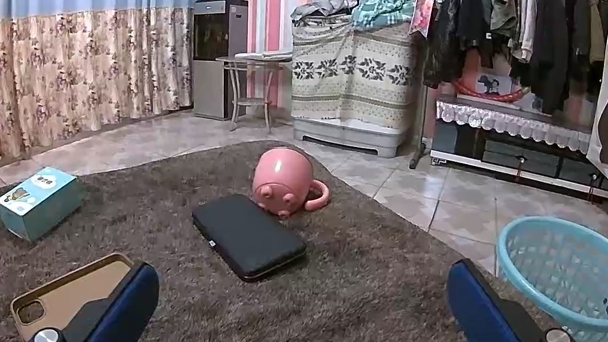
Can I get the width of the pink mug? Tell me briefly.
I'd estimate 3.4 inches.

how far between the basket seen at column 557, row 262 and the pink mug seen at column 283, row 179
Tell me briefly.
Best guess: 18.2 inches.

